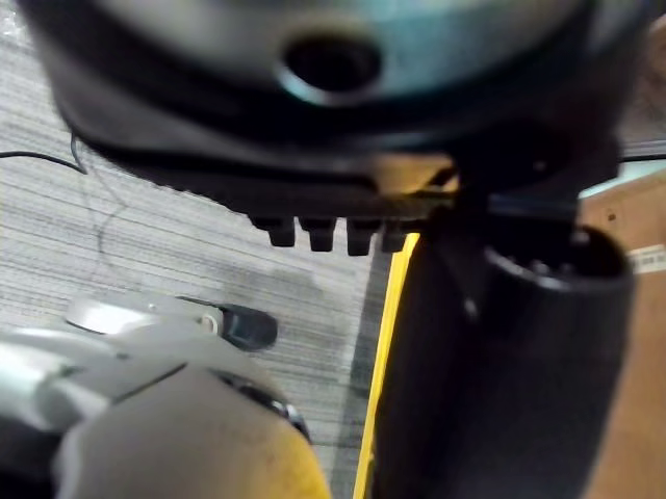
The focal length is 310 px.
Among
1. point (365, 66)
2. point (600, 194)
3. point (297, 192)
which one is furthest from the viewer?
point (600, 194)

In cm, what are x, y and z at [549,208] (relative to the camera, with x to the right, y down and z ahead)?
(3.7, -1.1, 5.6)

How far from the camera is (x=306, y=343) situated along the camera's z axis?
0.600 meters

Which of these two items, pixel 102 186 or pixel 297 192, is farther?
pixel 102 186

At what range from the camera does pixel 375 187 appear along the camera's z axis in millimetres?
61

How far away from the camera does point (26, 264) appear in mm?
449

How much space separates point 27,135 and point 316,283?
51.7 centimetres

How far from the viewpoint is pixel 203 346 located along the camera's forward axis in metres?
0.134

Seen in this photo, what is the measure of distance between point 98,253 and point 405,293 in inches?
22.77

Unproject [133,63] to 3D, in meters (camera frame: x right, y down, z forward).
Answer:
(-0.029, -0.028, 0.042)

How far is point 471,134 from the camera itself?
0.050 meters

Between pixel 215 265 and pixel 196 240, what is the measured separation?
0.054 m

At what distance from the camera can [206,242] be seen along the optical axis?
0.552m

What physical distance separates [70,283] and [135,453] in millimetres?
553

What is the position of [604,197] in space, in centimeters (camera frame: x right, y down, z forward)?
(33.3, -9.4, 40.1)

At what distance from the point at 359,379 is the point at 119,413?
23.87 inches

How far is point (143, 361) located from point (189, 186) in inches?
2.36

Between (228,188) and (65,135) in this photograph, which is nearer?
(228,188)

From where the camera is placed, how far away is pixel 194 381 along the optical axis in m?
0.089

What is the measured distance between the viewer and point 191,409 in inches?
3.04

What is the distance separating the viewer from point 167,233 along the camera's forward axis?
52.9 cm

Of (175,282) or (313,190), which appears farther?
(175,282)

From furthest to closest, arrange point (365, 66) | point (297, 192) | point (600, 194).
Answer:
point (600, 194) → point (297, 192) → point (365, 66)
